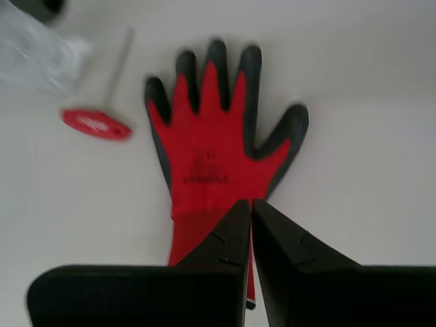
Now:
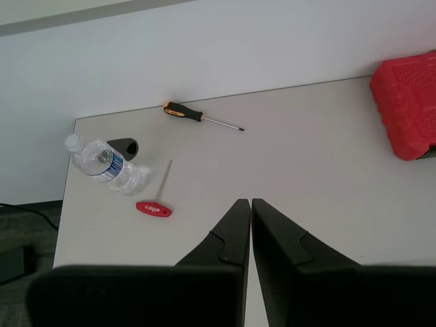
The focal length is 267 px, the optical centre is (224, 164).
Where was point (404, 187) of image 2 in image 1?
out of view
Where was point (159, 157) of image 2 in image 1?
[108, 22]
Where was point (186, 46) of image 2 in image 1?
out of view
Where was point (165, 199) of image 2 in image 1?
[120, 107]
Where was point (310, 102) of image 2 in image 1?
out of view
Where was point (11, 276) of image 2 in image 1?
out of view
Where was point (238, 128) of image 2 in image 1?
out of view
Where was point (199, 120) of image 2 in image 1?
out of view
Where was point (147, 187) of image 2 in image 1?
[85, 80]
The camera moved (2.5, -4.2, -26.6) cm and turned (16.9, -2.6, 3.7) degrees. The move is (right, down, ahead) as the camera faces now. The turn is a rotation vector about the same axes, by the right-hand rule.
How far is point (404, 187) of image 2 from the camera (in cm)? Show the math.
Match in image 1: out of view, so can't triangulate
Depth ≈ 51.0 cm
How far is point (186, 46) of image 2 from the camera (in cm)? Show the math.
Match in image 1: out of view, so can't triangulate
Depth ≈ 48.1 cm
